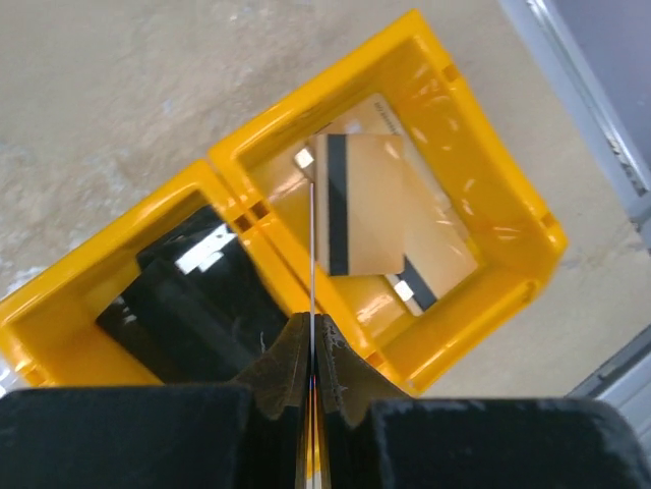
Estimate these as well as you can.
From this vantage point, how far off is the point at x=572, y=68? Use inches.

12.7 in

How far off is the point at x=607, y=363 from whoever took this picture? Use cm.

32.4 cm

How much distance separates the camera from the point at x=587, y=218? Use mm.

313 mm

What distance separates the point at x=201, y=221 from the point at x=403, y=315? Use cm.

14.1 cm

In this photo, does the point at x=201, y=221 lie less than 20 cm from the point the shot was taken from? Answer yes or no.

no

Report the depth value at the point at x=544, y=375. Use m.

0.317 m

